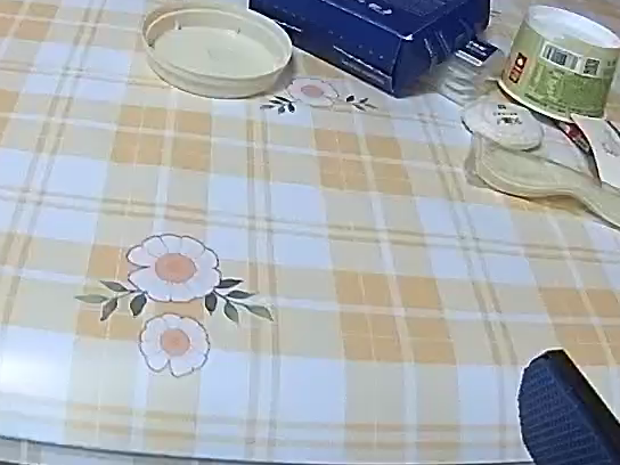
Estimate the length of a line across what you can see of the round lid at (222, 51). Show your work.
True size ≈ 8.9 cm
Endpoints: (146, 51), (292, 51)
Apparent size = 292 − 146 = 146 px
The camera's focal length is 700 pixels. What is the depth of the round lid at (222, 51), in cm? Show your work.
Depth = focal length × true size / apparent size = 700 × 8.9 / 146 = 42.7 cm
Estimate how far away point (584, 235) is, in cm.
35.1
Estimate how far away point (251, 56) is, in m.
0.432
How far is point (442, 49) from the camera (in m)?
0.417
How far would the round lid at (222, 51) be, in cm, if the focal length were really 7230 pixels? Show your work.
Depth = focal length × true size / apparent size = 7230 × 8.9 / 146 = 440.7 cm
